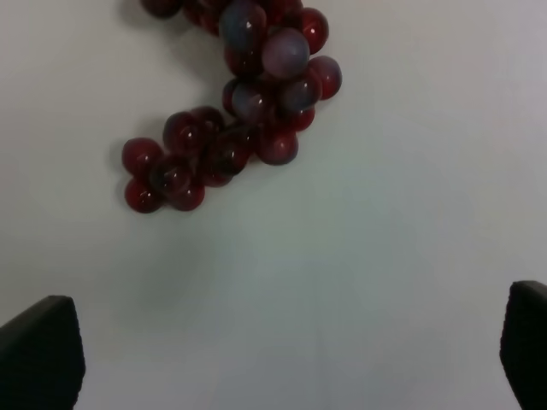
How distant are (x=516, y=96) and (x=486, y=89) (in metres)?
0.014

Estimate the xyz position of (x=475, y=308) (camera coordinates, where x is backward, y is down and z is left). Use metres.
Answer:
(-0.259, 0.051, -0.098)

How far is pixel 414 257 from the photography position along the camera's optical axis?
25.6 centimetres

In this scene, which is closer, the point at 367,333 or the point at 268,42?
the point at 268,42

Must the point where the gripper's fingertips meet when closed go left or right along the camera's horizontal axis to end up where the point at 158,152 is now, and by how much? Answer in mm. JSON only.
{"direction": "left", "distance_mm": 56}

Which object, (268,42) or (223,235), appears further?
(223,235)

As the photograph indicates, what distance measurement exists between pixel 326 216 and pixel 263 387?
9.6 cm

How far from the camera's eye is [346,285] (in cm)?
26.0

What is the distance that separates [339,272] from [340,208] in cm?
3.2

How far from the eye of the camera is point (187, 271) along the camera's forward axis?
263mm

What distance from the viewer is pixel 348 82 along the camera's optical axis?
0.801 feet

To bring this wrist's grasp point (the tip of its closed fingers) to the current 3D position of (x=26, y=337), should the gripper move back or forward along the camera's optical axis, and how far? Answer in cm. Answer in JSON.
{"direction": "back", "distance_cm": 2.3}

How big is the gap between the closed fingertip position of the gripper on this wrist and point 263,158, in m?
0.118

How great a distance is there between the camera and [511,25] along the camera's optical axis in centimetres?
23.7

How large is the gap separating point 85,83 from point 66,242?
0.259ft

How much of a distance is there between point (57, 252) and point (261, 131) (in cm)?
12.5

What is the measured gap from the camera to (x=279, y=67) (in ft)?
0.644

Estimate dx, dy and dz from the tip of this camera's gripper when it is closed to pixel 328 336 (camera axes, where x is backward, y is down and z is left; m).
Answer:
(-0.145, 0.039, -0.023)

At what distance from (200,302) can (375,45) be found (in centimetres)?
15.1

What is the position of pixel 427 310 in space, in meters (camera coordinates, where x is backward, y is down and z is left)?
(-0.261, 0.052, -0.075)

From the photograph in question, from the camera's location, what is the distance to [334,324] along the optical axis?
0.264 m

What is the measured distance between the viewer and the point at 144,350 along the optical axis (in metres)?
0.271

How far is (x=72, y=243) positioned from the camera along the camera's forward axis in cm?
26.3

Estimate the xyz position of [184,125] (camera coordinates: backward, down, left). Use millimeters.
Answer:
(-219, -34, 39)
